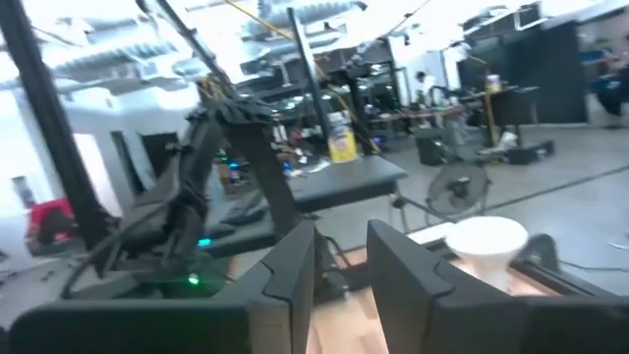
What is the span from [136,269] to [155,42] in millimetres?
4605

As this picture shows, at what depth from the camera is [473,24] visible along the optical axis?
4806 mm

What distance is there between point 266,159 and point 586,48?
5703 millimetres

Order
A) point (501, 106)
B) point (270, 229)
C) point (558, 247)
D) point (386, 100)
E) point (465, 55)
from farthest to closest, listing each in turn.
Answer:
point (386, 100) → point (465, 55) → point (501, 106) → point (558, 247) → point (270, 229)

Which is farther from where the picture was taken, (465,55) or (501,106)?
(465,55)

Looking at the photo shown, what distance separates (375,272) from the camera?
0.09 metres

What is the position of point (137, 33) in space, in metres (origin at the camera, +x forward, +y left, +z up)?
(4.043, 2.234, 1.863)

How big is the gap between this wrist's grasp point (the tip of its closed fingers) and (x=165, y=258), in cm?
27.3

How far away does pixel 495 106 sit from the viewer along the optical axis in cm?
431.5

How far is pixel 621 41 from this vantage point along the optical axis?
4.17 meters

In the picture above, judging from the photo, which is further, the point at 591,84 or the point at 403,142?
the point at 403,142

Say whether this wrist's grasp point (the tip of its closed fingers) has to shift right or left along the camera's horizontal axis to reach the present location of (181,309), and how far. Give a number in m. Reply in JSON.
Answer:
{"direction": "left", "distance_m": 0.025}

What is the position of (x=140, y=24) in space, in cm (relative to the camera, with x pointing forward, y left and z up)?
(402.9, 219.0, 198.2)

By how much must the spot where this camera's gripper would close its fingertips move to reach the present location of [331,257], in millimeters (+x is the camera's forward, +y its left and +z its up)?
(611, -35, -157)

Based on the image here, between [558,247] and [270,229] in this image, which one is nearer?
[270,229]

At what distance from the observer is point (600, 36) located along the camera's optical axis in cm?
426.2

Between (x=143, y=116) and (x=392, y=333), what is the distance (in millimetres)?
5549

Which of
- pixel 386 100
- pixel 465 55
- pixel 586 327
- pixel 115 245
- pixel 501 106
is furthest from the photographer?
pixel 386 100

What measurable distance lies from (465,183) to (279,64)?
392.8cm

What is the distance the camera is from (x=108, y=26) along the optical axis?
12.932 ft

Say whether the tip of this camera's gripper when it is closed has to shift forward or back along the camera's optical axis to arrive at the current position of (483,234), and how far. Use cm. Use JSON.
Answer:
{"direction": "forward", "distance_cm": 29.0}

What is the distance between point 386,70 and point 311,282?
19.176 ft

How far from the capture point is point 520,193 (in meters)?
3.12

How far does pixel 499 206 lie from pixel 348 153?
2.31 metres

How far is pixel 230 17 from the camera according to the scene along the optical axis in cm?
434.1

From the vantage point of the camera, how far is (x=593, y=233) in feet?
7.03

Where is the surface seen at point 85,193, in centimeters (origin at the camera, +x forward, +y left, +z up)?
(55.5, 39.7, -2.4)
